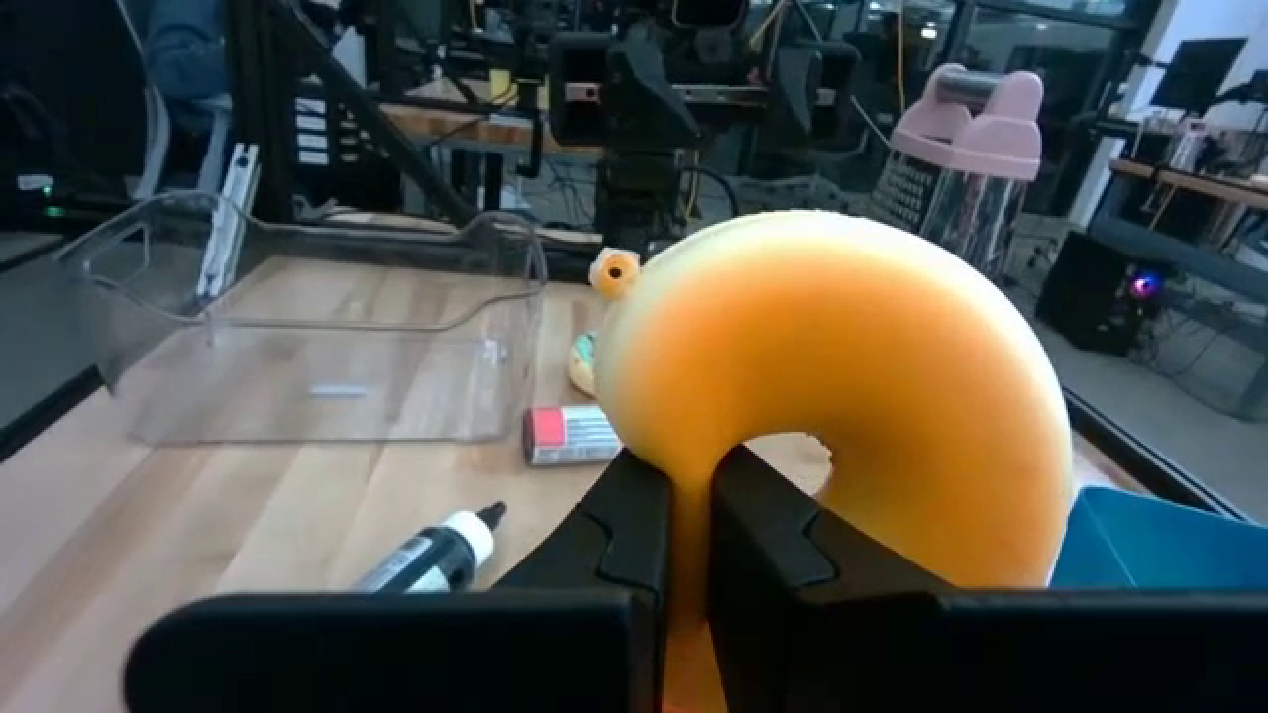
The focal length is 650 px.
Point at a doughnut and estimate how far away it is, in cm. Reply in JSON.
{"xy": [803, 323], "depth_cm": 9.7}
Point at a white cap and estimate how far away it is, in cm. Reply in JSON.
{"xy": [464, 521], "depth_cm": 30.4}
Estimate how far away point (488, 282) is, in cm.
65.2
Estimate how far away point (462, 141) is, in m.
1.558
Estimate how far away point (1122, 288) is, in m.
2.932
